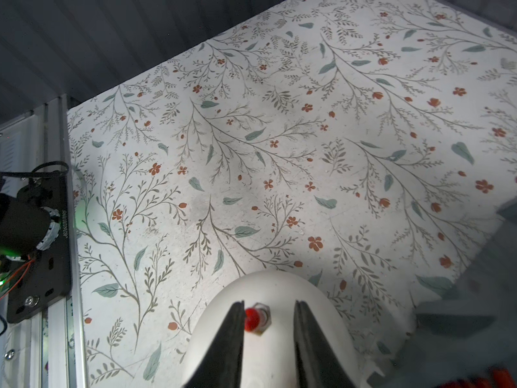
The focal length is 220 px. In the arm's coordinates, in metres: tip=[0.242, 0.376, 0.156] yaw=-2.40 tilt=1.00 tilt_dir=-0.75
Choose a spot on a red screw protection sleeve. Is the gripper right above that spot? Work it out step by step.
Red screw protection sleeve: pixel (252, 318)
Spot straight below the gripper: (279, 317)
Gap right in the picture ~ -0.013 m
Gap up in the picture ~ -0.001 m
Picture right, in the arm's axes = (cos(yaw), sin(yaw)) = (cos(-2.40), sin(-2.40)) = (-0.737, -0.675)
Picture up, in the arm's axes = (-sin(yaw), cos(yaw)) = (0.675, -0.737)
Move = gap right * picture right + gap up * picture up = -0.013 * (-0.737, -0.675) + (-0.001) * (0.675, -0.737) = (0.009, 0.010) m
Target = tip + move = (0.242, 0.376) + (0.009, 0.010) = (0.251, 0.386) m
Distance to move = sqrt(0.009**2 + 0.010**2) = 0.013 m
Lined up (within 0.02 m)? 0.013 < 0.02, so yes
